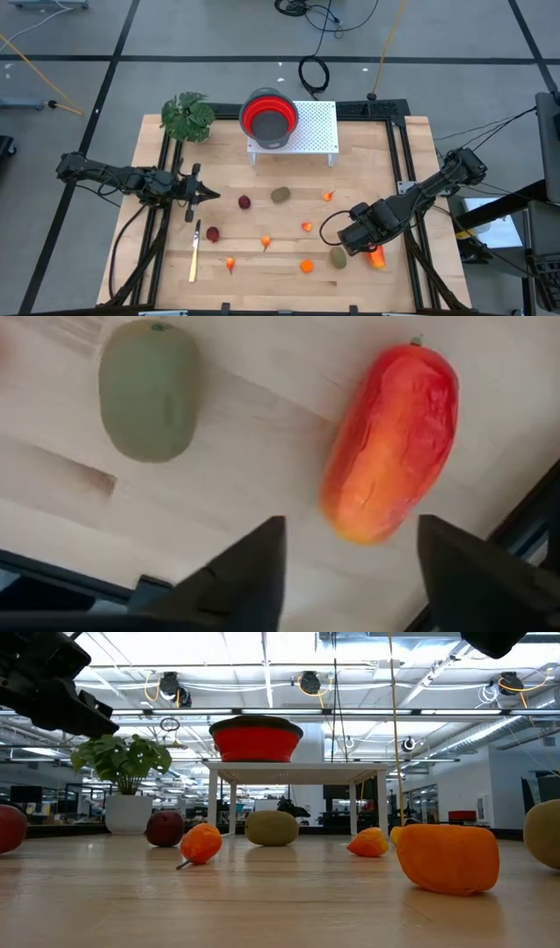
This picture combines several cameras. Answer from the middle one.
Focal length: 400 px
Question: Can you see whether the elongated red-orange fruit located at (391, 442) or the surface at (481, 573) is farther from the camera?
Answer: The elongated red-orange fruit located at (391, 442).

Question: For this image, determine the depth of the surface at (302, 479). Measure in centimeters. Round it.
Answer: 26 cm.

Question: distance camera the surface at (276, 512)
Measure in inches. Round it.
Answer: 11 in.

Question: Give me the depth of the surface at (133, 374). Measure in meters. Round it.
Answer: 0.18 m.

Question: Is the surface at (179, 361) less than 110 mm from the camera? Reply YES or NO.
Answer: NO.

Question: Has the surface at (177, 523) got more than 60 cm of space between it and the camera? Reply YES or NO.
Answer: NO.

